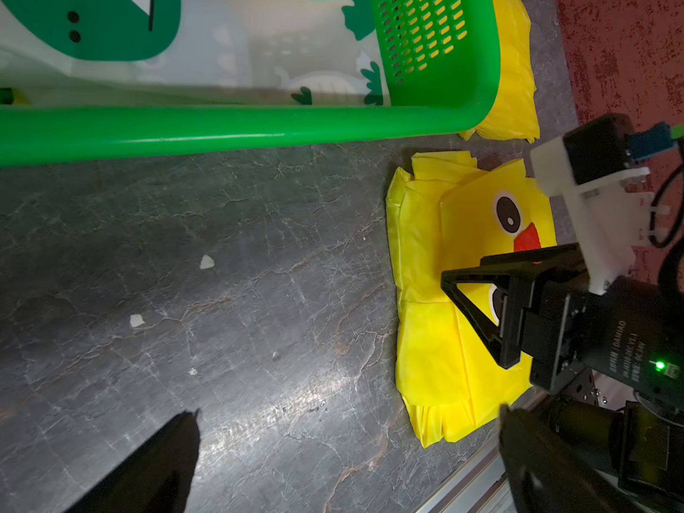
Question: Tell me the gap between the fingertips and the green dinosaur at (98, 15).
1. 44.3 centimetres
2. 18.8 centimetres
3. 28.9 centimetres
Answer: 2. 18.8 centimetres

